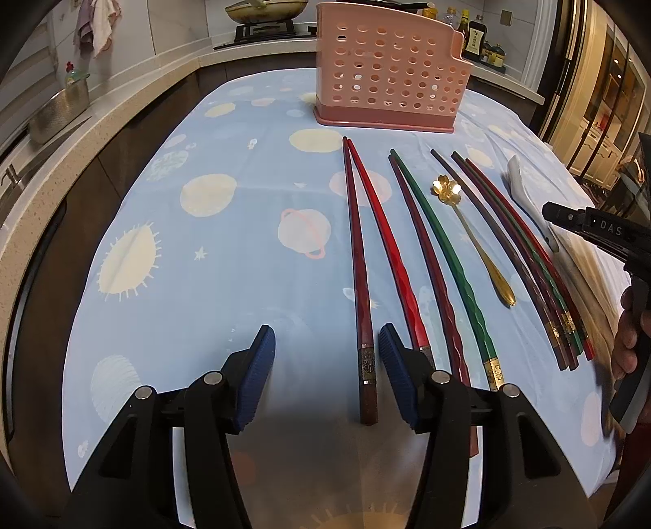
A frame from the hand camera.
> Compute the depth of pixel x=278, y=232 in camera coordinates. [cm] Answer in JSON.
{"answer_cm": 15.9}
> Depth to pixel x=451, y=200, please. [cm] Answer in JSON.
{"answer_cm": 18.2}
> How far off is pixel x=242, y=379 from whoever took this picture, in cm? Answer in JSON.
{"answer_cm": 7.7}
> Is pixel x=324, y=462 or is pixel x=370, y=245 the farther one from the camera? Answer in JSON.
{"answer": "pixel x=370, y=245"}
